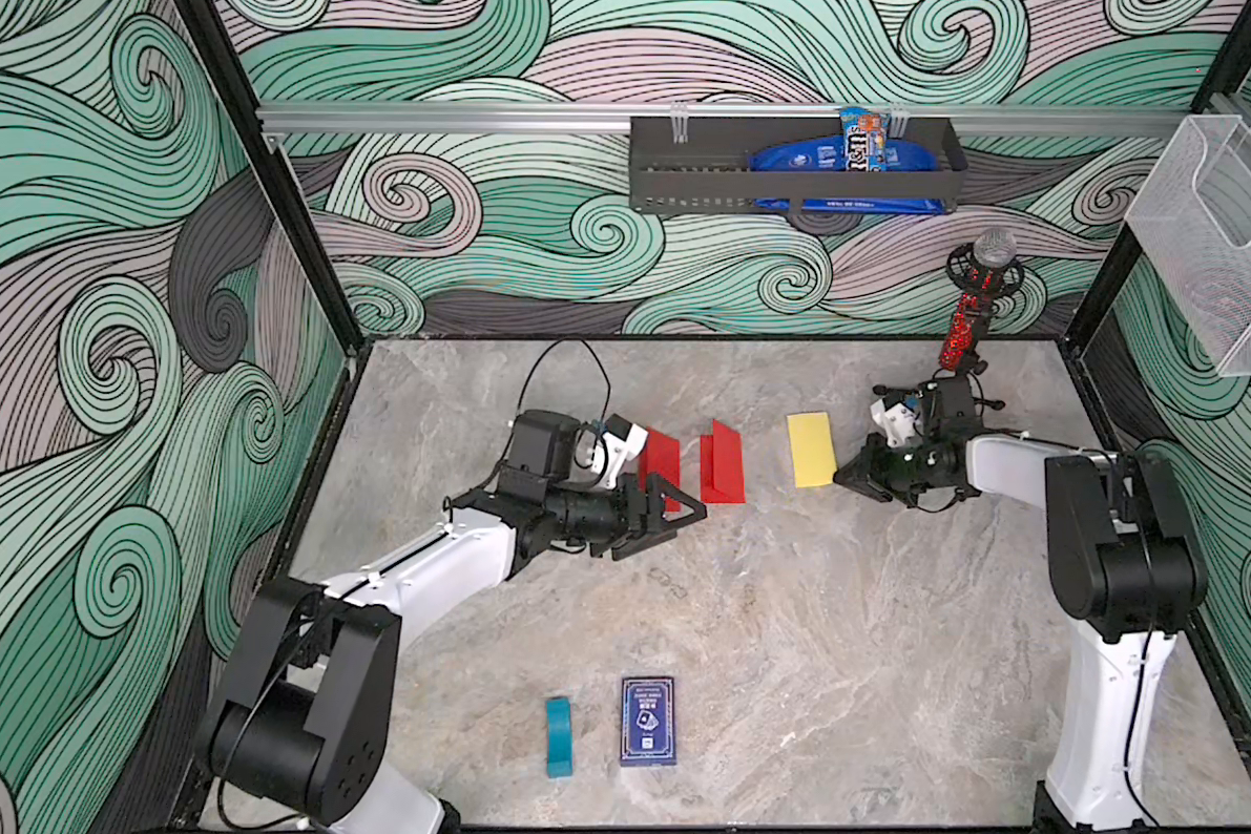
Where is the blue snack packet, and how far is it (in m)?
(863, 142), 0.917 m
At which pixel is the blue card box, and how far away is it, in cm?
(647, 706), 84.7 cm
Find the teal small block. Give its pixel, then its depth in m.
(558, 711), 0.850 m
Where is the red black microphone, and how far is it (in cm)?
(987, 268), 97.1 cm
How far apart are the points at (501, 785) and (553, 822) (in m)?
0.07
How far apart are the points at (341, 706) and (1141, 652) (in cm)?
56.9
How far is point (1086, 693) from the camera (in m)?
0.62
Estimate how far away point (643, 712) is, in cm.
83.8
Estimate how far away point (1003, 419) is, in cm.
113.0
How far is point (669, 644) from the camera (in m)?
0.91
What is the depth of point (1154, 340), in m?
1.09
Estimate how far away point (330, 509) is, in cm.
102.9
